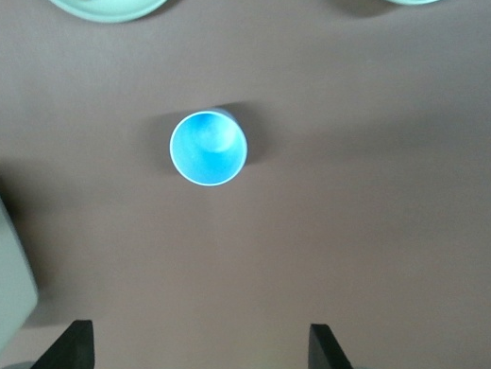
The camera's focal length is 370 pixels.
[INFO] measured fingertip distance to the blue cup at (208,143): 31 cm
